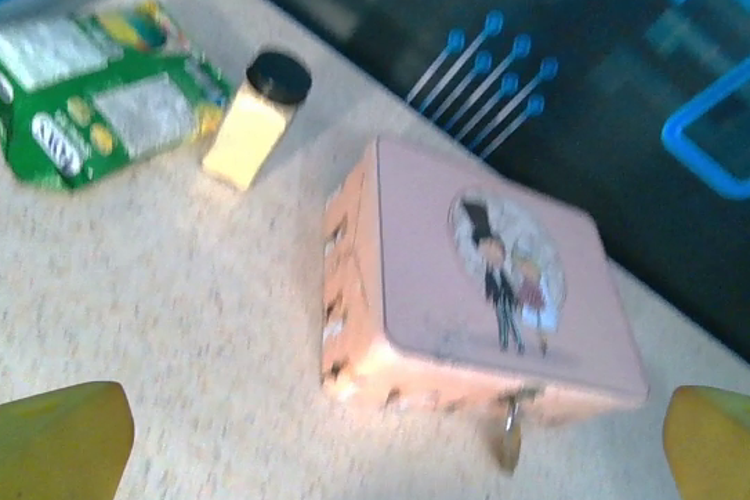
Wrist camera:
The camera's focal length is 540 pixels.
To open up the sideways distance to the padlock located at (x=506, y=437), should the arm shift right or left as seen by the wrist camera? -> Left.
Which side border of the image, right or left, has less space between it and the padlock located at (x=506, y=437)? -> Right.
